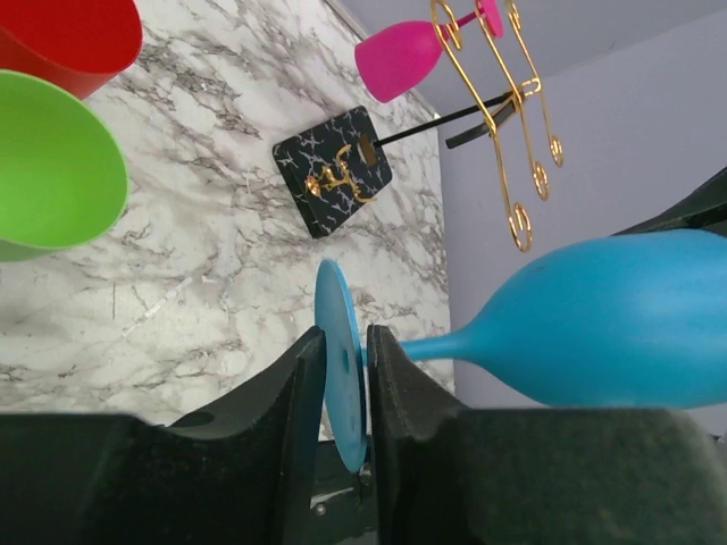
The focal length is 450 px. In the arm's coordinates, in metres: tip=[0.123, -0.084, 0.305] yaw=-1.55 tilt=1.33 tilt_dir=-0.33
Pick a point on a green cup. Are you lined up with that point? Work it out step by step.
Green cup: at (64, 184)
Going straight down, the gripper lands at: (13, 372)
Error right in the image ≈ -0.030 m (measured in the arm's xy plane; from this camera angle, the point appears right of the landing spot)
Error up in the image ≈ 0.101 m
Image right, in the arm's axes = (cos(yaw), sin(yaw)) = (cos(-1.55), sin(-1.55)) = (0.021, -1.000)
Image up, in the arm's axes = (-sin(yaw), cos(yaw)) = (1.000, 0.021)
Move = error right · image right + error up · image up = -0.030 · (0.021, -1.000) + 0.101 · (1.000, 0.021) = (0.100, 0.032) m
New position = tip + move = (0.123, -0.084) + (0.100, 0.032) = (0.223, -0.052) m
Length of the move = √(0.100² + 0.032²) = 0.105 m
Lined up (within 0.02 m)? 0.105 ≥ 0.02, so no
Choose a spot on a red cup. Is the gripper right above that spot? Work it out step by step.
Red cup: at (74, 44)
Going straight down, the gripper lands at: (13, 372)
Error right in the image ≈ -0.042 m (measured in the arm's xy plane; from this camera angle, the point appears right of the landing spot)
Error up in the image ≈ 0.183 m
Image right, in the arm's axes = (cos(yaw), sin(yaw)) = (cos(-1.55), sin(-1.55)) = (0.021, -1.000)
Image up, in the arm's axes = (-sin(yaw), cos(yaw)) = (1.000, 0.021)
Move = error right · image right + error up · image up = -0.042 · (0.021, -1.000) + 0.183 · (1.000, 0.021) = (0.182, 0.046) m
New position = tip + move = (0.123, -0.084) + (0.182, 0.046) = (0.305, -0.038) m
Length of the move = √(0.182² + 0.046²) = 0.188 m
Lined up (within 0.02 m)? 0.188 ≥ 0.02, so no
